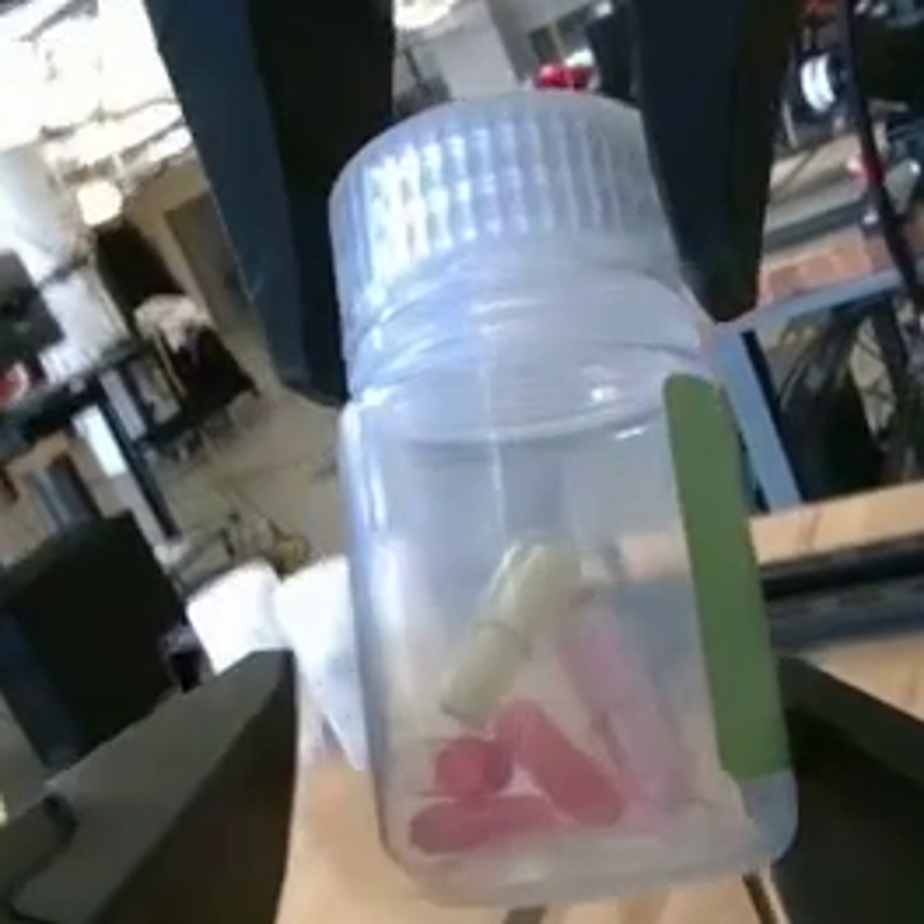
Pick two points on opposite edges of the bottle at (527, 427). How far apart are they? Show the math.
Real size ~ 6.8 cm
Opposite edges: (477, 103), (601, 898)
Size in pixels = sqrt((601 - 477)**2 + (898 - 103)**2) = 805 px
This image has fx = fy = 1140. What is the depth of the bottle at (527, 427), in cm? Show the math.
Distance = focal length * real size / size in pixels = 1140 * 6.8 / 805 = 9.6 cm
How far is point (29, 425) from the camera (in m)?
4.16
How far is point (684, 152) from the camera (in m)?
0.10
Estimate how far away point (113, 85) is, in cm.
531.9
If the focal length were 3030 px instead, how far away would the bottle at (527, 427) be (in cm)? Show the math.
Distance = focal length * real size / size in pixels = 3030 * 6.8 / 805 = 25.6 cm
